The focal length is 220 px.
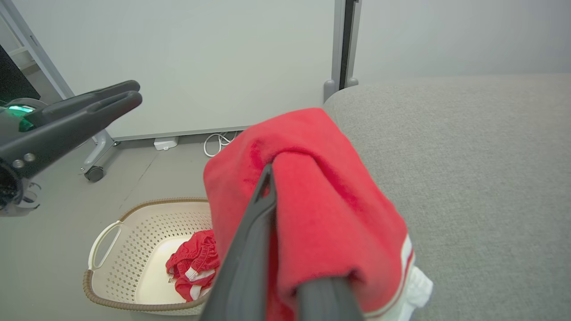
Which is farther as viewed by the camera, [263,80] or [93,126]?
[263,80]

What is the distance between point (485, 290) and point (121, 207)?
3.050 ft

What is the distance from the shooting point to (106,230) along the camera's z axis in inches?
18.66

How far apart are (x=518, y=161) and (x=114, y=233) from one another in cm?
98.5

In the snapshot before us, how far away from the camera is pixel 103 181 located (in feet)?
2.80

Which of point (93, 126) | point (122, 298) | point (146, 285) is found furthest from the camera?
point (146, 285)

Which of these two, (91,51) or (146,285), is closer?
(146,285)

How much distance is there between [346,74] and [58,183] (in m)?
1.24

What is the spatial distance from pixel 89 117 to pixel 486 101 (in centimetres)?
51.9

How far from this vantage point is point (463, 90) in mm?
390

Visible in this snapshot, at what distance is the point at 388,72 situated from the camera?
2.459ft

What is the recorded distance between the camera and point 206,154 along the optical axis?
90.5cm

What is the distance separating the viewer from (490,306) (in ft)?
0.53

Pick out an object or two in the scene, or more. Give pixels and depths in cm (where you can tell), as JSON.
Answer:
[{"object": "cream basket", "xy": [129, 231], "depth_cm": 52.4}, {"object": "castor wheel", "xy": [93, 173], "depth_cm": 83.9}, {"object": "red garment", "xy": [321, 200]}]

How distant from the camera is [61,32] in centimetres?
65.1

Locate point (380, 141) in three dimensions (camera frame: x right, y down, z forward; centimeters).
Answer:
(14.4, -2.7, 32.2)

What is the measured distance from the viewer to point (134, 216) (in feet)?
1.75

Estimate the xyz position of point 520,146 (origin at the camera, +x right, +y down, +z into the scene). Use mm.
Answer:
(307, -17, 265)
